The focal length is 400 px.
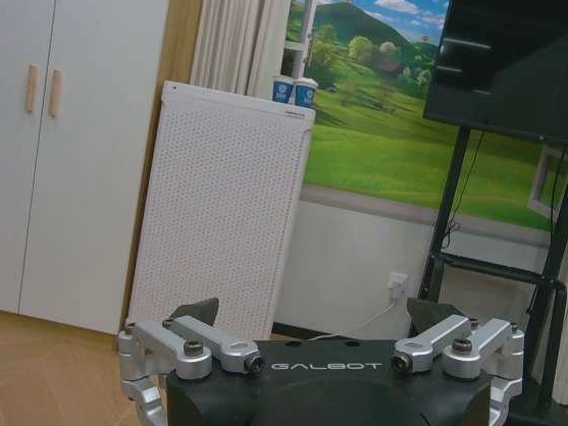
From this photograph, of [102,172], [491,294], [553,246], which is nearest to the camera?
[102,172]

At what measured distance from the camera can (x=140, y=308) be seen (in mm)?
1562

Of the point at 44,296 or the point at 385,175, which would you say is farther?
the point at 385,175

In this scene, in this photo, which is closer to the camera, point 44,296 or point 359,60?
point 44,296

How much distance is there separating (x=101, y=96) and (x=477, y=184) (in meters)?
1.66

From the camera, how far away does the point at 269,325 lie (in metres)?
1.53

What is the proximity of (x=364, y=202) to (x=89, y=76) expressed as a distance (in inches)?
49.85

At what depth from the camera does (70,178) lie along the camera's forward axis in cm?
150.0

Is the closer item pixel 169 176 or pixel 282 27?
pixel 169 176

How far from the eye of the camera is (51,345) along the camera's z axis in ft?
5.06

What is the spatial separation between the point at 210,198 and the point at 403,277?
1.03m

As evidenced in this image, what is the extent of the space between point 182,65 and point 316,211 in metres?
0.88

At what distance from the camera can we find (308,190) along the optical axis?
1929 millimetres

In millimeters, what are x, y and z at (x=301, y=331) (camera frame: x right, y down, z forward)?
(87, 597, 2015)

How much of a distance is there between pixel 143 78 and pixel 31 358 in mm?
1074

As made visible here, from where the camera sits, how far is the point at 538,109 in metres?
1.58

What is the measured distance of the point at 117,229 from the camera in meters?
1.51

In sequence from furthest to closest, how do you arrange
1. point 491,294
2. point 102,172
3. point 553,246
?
point 491,294 > point 553,246 > point 102,172

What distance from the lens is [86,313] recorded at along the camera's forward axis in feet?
5.13

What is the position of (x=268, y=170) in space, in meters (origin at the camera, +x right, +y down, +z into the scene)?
(-0.055, -0.153, 1.462)

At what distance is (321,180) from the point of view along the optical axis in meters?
1.93

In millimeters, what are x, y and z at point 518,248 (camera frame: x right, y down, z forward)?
(1129, 170, 1898)

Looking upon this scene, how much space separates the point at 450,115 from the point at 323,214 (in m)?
0.71
